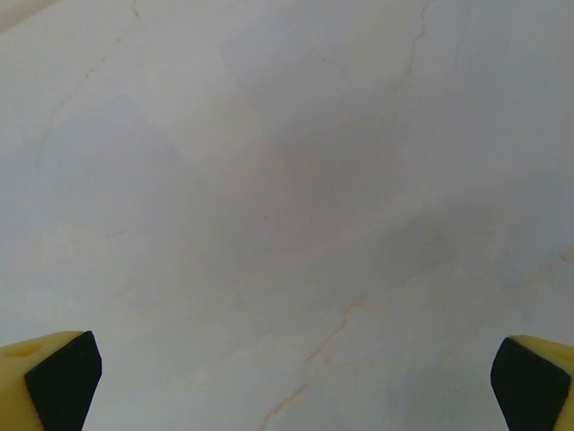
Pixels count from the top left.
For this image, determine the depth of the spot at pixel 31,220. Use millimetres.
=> 265 mm
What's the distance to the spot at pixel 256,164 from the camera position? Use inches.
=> 9.1 in
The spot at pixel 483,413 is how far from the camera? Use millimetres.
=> 154 mm
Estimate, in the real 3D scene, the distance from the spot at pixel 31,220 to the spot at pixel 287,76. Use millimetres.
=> 191 mm
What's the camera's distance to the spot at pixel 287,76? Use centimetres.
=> 25.1 cm
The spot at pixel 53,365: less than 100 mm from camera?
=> yes
